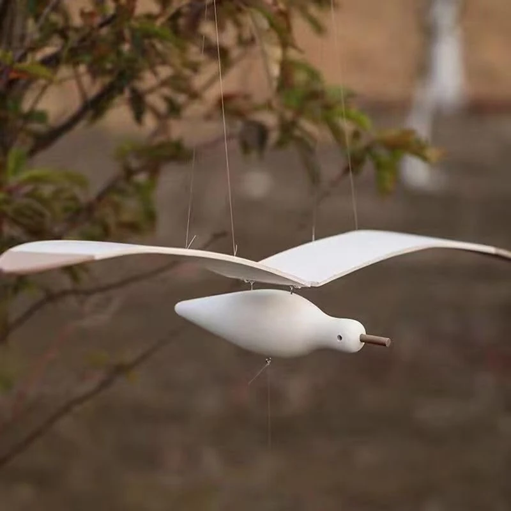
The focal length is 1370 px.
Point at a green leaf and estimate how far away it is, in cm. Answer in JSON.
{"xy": [52, 177], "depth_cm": 144.7}
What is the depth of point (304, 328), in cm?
122.0
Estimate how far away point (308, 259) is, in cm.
119.5
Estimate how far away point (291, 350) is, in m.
1.23
